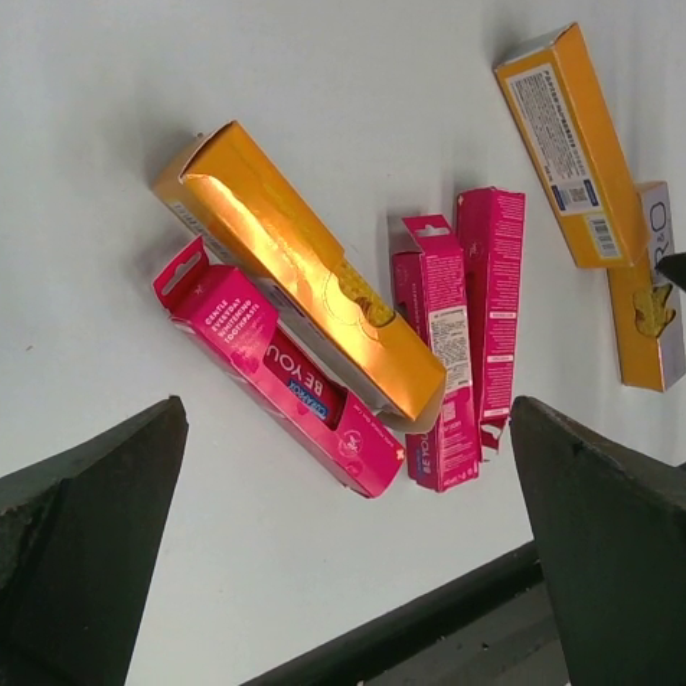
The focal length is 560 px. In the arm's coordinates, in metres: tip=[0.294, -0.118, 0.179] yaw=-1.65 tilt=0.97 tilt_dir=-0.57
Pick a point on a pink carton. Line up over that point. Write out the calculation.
Pink carton: pixel (211, 300)
Spot straight below the gripper: (162, 362)
Offset right in the picture ≈ 0.014 m
Offset up in the picture ≈ 0.031 m
Picture right, in the arm's axes = (cos(yaw), sin(yaw)) = (cos(-1.65), sin(-1.65)) = (-0.079, -0.997)
Picture up, in the arm's axes = (-sin(yaw), cos(yaw)) = (0.997, -0.079)
Move = offset right × picture right + offset up × picture up = 0.014 × (-0.079, -0.997) + 0.031 × (0.997, -0.079) = (0.030, -0.016) m
Goal = tip + move = (0.294, -0.118) + (0.030, -0.016) = (0.324, -0.134) m
Distance to move = √(0.030² + (-0.016)²) = 0.034 m
Lined up to begin with (within 0.02 m)? 0.034 ≥ 0.02, so no
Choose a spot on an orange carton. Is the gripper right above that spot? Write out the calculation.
Orange carton: pixel (224, 188)
Spot straight below the gripper: (162, 362)
Offset right in the picture ≈ 0.014 m
Offset up in the picture ≈ 0.080 m
Picture right, in the arm's axes = (cos(yaw), sin(yaw)) = (cos(-1.65), sin(-1.65)) = (-0.079, -0.997)
Picture up, in the arm's axes = (-sin(yaw), cos(yaw)) = (0.997, -0.079)
Move = offset right × picture right + offset up × picture up = 0.014 × (-0.079, -0.997) + 0.080 × (0.997, -0.079) = (0.079, -0.020) m
Goal = tip + move = (0.294, -0.118) + (0.079, -0.020) = (0.373, -0.138) m
Distance to move = √(0.079² + (-0.020)²) = 0.081 m
Lined up (within 0.02 m)? 0.081 ≥ 0.02, so no
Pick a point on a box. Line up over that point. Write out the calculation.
Box: pixel (546, 77)
Spot straight below the gripper: (162, 362)
Offset right in the picture ≈ 0.254 m
Offset up in the picture ≈ 0.186 m
Picture right, in the arm's axes = (cos(yaw), sin(yaw)) = (cos(-1.65), sin(-1.65)) = (-0.079, -0.997)
Picture up, in the arm's axes = (-sin(yaw), cos(yaw)) = (0.997, -0.079)
Move = offset right × picture right + offset up × picture up = 0.254 × (-0.079, -0.997) + 0.186 × (0.997, -0.079) = (0.165, -0.268) m
Goal = tip + move = (0.294, -0.118) + (0.165, -0.268) = (0.459, -0.386) m
Distance to move = √(0.165² + (-0.268)²) = 0.315 m
Lined up to begin with (within 0.02 m)? 0.315 ≥ 0.02, so no
